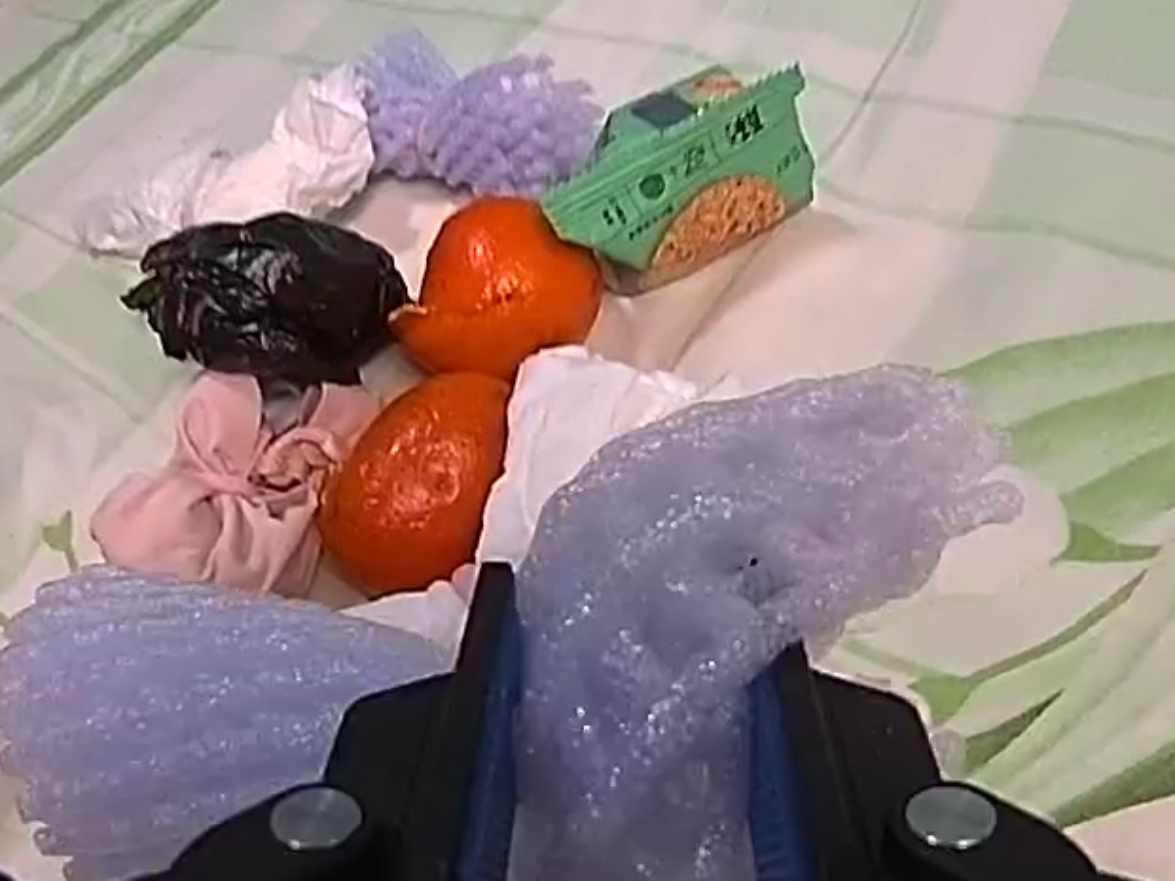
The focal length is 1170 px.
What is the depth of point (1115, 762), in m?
0.20
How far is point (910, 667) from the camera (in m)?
0.23
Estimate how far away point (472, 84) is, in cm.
36.7
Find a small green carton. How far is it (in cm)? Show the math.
Pixel: (702, 165)
Opposite edges: (650, 92), (723, 253)
Size in the image = √((723 - 650)² + (253 - 92)²) = 177 px
True size ≈ 4.8 cm
Distance from the camera = focal length · true size / size in the image = 1170 · 4.8 / 177 = 31.7 cm
